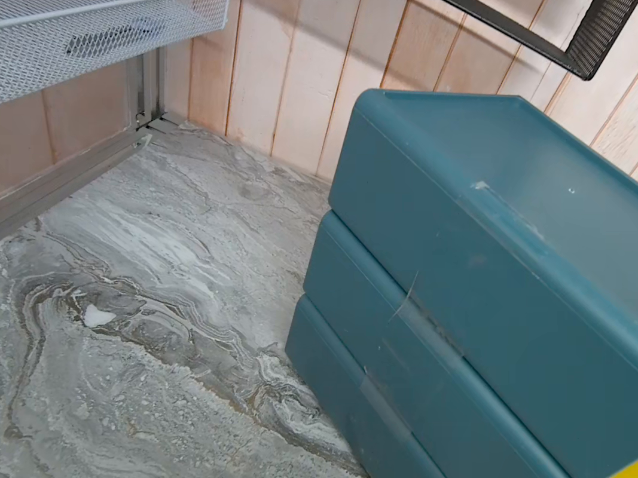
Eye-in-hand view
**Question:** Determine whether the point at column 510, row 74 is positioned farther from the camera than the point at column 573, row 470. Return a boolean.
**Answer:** true

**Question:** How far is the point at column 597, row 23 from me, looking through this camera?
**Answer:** In camera coordinates, the point at column 597, row 23 has a depth of 33.2 cm.

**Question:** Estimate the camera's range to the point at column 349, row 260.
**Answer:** The distance between the camera and the point at column 349, row 260 comes out to 24.7 cm.

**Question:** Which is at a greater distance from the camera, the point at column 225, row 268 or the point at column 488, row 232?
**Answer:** Of the point at column 225, row 268 and the point at column 488, row 232, the more distant from the viewpoint is the point at column 225, row 268.

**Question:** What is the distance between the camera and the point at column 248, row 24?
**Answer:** The camera is separated from the point at column 248, row 24 by 54.5 cm.

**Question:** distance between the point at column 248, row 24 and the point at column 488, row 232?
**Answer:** Taking depth into account, the point at column 248, row 24 and the point at column 488, row 232 are 47.6 cm apart.

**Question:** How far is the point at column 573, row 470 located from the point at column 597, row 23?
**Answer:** The actual distance between the point at column 573, row 470 and the point at column 597, row 23 is close to 36.1 cm.

